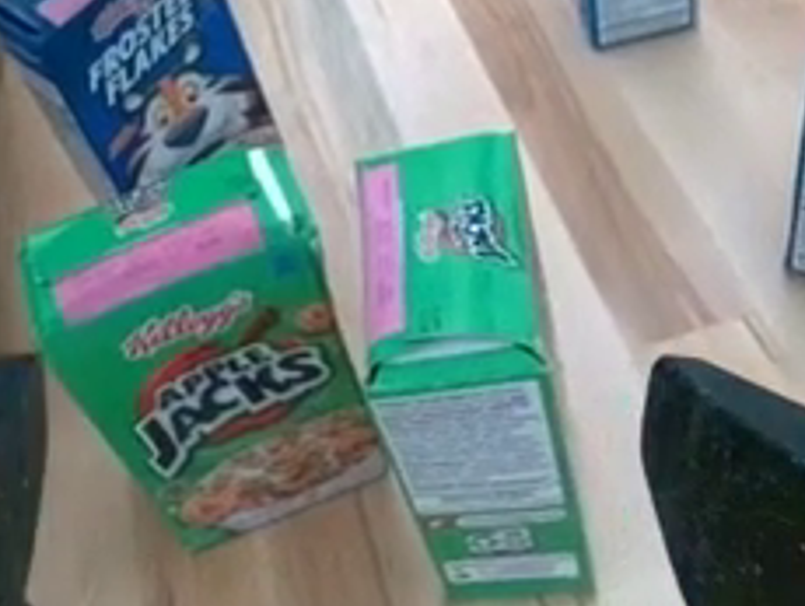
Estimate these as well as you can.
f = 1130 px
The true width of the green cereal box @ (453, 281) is 4.0 centimetres.
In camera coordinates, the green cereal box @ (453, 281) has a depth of 25.5 centimetres.
